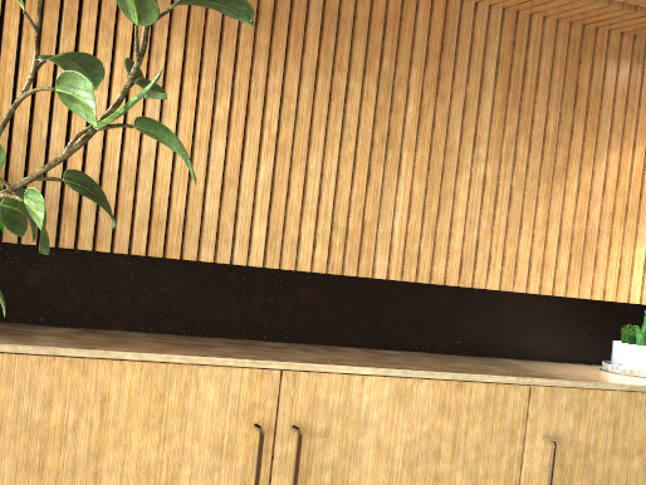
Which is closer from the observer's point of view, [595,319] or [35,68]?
[35,68]

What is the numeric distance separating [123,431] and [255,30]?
1.98 metres

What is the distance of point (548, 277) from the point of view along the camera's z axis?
582cm

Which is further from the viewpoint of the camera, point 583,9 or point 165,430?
point 583,9

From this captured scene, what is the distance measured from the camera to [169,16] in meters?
5.07

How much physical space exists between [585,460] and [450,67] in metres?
2.03

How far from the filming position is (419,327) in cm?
579

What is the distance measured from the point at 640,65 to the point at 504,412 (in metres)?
2.13

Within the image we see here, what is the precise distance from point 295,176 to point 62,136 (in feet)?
3.59

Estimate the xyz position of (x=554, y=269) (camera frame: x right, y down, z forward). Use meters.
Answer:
(1.23, 0.14, 5.86)

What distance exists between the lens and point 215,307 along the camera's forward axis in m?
5.40

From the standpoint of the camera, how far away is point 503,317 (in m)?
5.96

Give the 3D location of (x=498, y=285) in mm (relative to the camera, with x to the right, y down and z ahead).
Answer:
(903, 224, 5714)

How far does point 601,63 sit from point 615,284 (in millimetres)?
1177

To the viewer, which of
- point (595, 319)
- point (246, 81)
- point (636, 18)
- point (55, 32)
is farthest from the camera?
point (595, 319)

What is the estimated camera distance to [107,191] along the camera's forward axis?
4.99 meters

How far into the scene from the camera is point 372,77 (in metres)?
5.42

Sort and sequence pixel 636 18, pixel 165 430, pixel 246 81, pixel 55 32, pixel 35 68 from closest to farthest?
pixel 35 68 → pixel 165 430 → pixel 55 32 → pixel 246 81 → pixel 636 18

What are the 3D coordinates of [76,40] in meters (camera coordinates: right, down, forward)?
(-1.12, -0.91, 5.12)

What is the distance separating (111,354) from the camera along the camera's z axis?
441 centimetres

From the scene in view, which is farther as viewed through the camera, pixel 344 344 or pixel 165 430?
pixel 344 344

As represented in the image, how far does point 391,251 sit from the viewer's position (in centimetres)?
551

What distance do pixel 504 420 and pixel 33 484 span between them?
2098 mm
